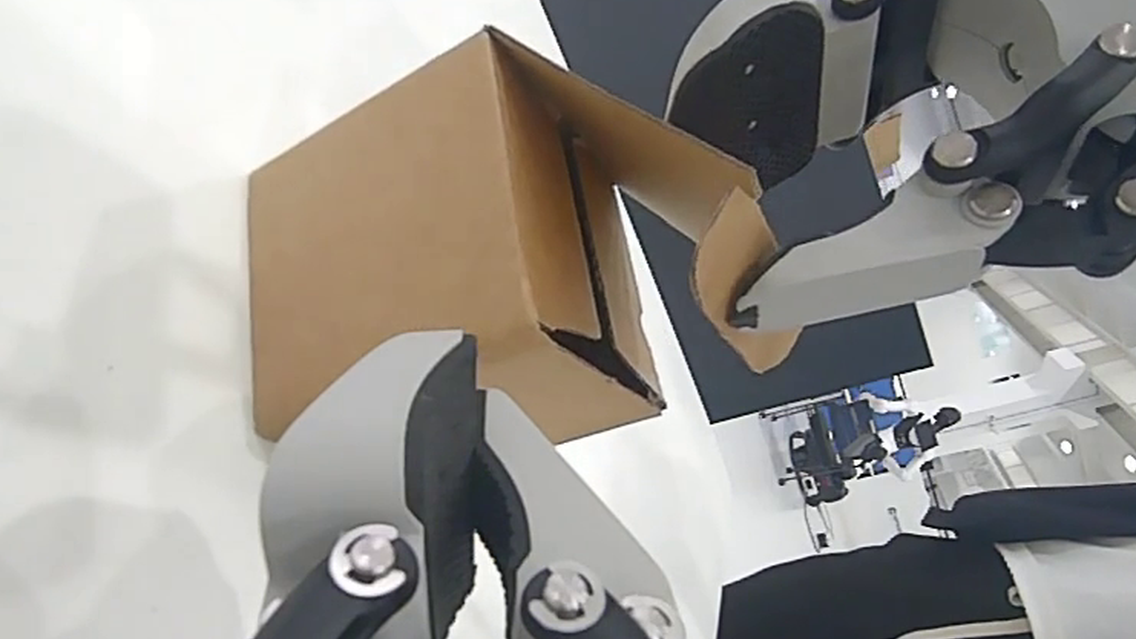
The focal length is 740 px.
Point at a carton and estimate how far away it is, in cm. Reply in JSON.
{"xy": [460, 199], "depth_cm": 16.7}
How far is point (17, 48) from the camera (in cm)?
15.9
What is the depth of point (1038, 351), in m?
6.25
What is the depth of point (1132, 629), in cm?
61.4
